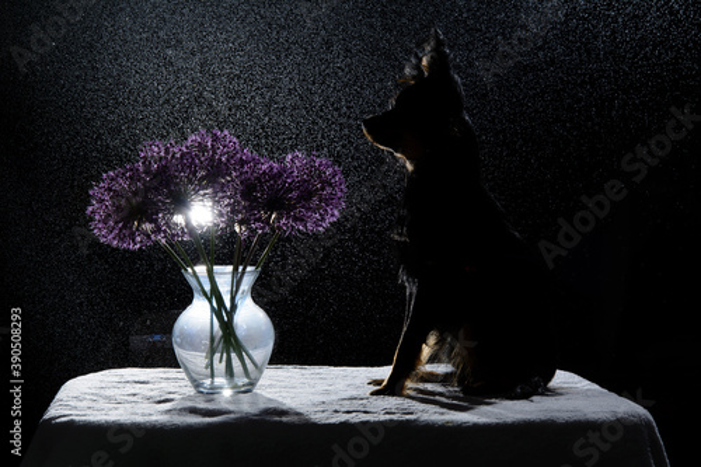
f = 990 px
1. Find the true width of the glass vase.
0.12 m
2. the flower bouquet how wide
0.29 m
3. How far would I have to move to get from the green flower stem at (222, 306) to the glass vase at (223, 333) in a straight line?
0.03 m
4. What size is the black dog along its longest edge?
0.42 m
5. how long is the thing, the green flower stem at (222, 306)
0.20 m
